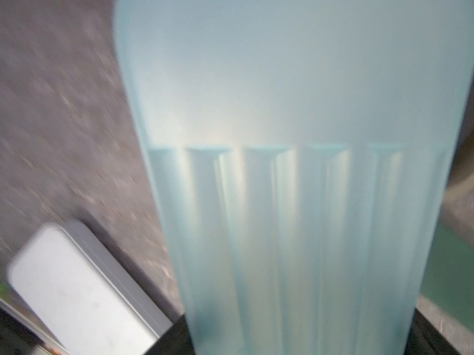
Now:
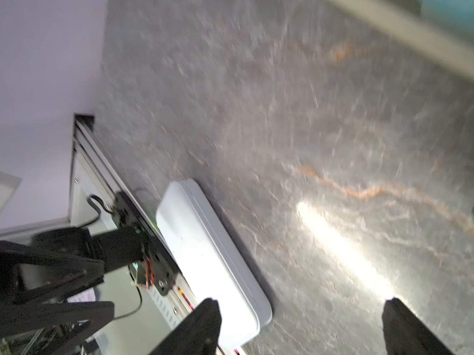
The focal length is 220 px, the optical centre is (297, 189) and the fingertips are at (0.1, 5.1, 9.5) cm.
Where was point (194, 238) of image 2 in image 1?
[84, 287]
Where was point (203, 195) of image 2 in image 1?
[95, 237]
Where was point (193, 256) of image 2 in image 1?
[82, 310]
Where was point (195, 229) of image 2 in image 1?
[87, 276]
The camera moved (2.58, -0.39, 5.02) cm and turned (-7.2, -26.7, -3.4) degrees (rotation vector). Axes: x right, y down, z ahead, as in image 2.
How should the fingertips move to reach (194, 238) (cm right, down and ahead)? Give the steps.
In image 1: (84, 287)
Lens distortion: small
Without the rotation = (84, 287) rotated by (7.2, 26.7, 3.4) degrees = (229, 229)
Parallax in x = 229 - 194 = 35 px
Pixels from centre = 229 - 297 = -68 px
Depth = (focal length * move right - pixels from centre * move ahead) / parallax = (220 * 2.58 - (-68) * 5.02) / 35 = (567.6 - (-341.36)) / 35 = 908.96 / 35 = 26.0 cm
Right of the camera ~ -12.2 cm
Down from the camera ~ 5.5 cm
Offset = (right, down, depth) - fingertips = (-12.2, 5.5, 26.0) - (0.1, 5.1, 9.5) = (-12.3, 0.4, 16.5) cm
Would the fingertips close on that exact spot? no
